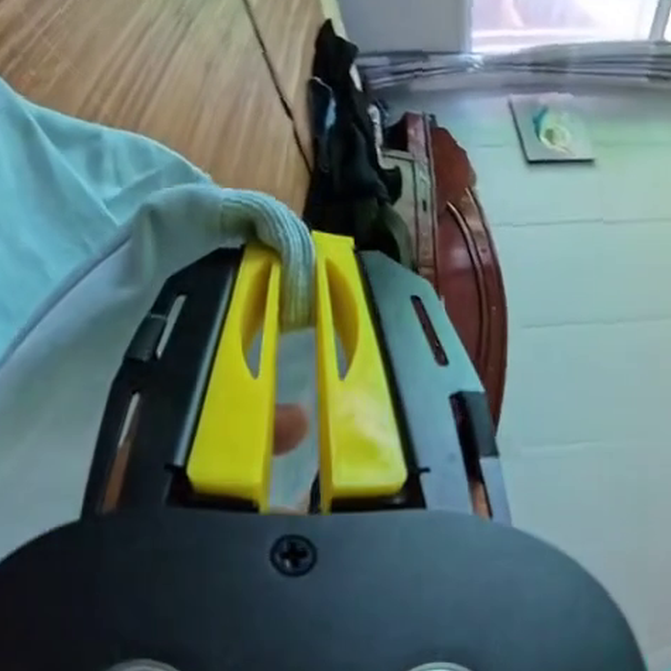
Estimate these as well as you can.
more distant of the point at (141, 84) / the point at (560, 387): the point at (560, 387)
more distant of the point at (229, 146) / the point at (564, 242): the point at (564, 242)
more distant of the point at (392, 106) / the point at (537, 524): the point at (392, 106)
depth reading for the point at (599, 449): 2.19 meters
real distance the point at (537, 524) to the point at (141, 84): 2.74 meters
